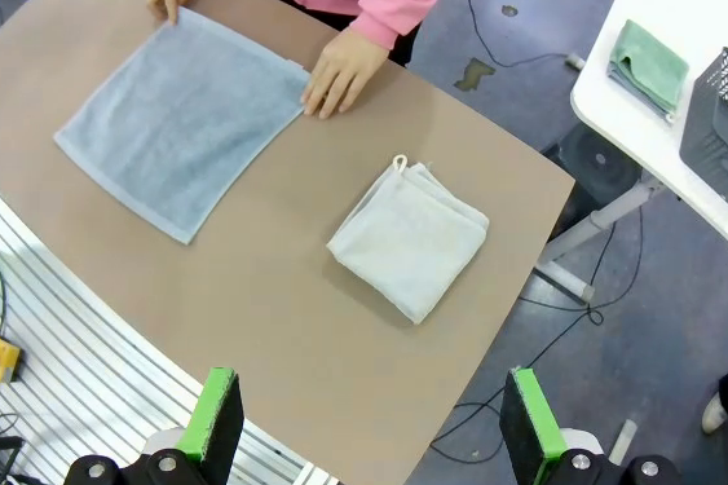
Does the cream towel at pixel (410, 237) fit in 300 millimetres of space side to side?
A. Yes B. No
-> A
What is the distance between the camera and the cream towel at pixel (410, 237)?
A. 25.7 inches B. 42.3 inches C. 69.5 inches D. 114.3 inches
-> A
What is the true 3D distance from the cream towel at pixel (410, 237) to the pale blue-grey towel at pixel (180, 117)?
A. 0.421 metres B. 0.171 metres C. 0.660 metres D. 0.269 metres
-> A
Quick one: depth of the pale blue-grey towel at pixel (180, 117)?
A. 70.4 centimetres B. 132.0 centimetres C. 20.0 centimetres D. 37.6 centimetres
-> A
